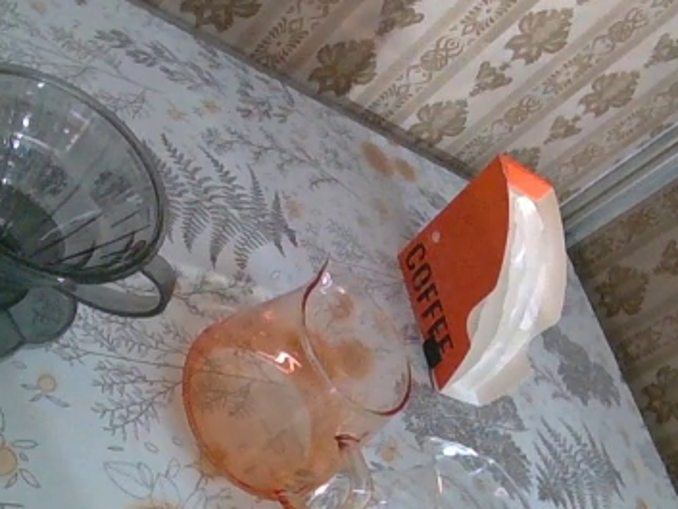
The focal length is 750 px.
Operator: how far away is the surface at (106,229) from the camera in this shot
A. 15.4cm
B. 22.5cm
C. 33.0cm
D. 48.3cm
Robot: C
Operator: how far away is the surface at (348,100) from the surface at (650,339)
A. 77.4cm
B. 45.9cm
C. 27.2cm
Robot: B
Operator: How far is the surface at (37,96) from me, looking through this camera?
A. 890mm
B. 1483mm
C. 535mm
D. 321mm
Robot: D
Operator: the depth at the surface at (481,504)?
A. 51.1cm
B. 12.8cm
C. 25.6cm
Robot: A
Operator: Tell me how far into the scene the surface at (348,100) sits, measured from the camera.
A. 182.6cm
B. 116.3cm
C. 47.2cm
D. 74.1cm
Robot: D
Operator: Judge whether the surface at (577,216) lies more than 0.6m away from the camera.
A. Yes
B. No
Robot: A
